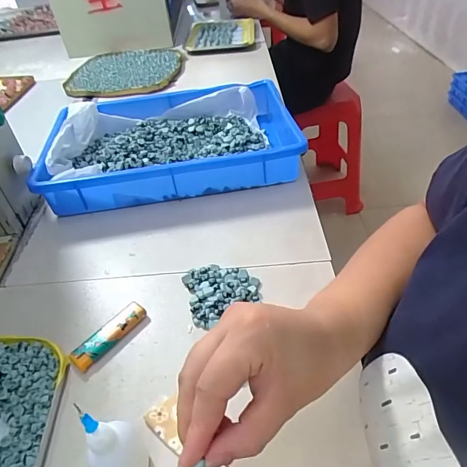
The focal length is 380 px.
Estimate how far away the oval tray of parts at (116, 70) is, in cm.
92.4
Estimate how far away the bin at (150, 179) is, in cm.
58.9
